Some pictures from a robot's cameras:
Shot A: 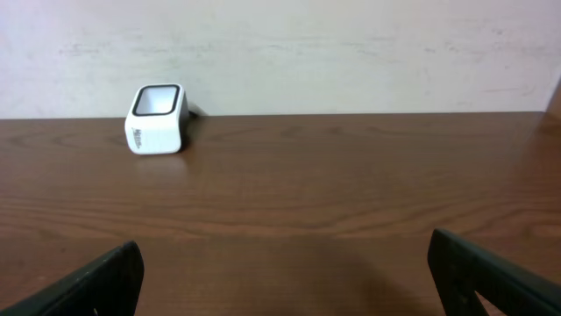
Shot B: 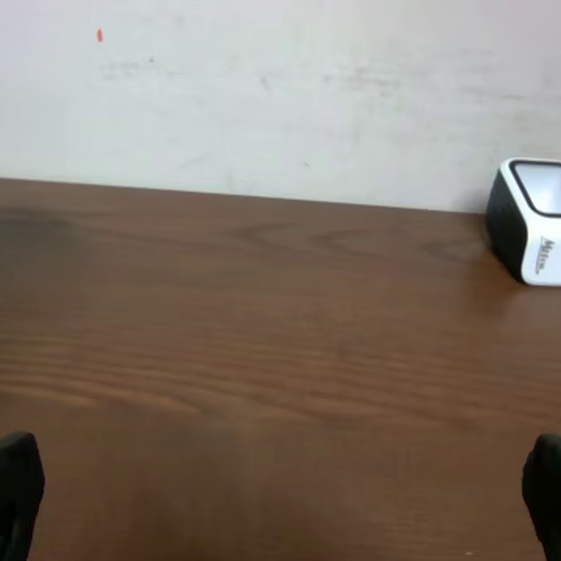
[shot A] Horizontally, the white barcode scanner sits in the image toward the left.
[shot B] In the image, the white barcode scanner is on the right.
